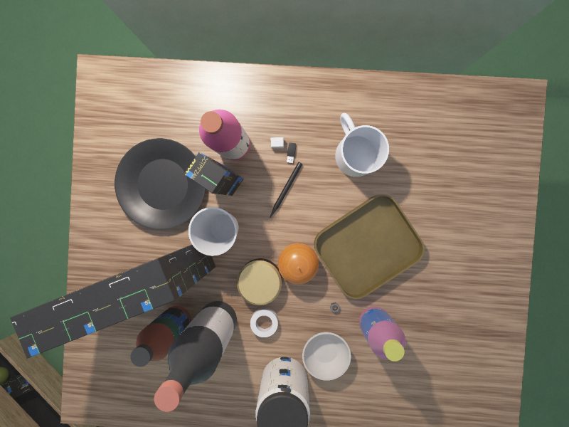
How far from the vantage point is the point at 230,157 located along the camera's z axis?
0.693 meters

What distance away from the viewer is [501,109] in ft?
2.370

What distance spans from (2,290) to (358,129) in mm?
1456

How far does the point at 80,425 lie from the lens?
130.6 centimetres

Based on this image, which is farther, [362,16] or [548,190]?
[548,190]

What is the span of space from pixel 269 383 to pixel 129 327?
31.0 cm

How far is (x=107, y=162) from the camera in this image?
74.5cm

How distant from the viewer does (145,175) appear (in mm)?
739

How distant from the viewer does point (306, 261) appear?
0.673 metres

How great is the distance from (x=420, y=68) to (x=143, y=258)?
93.8cm

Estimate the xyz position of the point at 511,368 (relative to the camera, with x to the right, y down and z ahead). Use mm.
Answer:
(441, 301, 737)

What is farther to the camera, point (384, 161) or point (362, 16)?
point (362, 16)

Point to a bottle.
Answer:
[383,334]

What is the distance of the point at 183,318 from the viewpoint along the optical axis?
711mm

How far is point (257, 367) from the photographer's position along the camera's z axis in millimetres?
749

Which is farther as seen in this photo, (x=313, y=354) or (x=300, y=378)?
(x=313, y=354)

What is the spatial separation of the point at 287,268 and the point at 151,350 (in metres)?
0.256

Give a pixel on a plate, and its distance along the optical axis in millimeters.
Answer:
(157, 184), 739 millimeters

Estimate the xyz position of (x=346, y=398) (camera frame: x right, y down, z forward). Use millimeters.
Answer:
(121, 366, 746)

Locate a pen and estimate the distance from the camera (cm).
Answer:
(286, 188), 72.7 cm

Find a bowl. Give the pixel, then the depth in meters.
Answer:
(326, 356), 0.741 meters
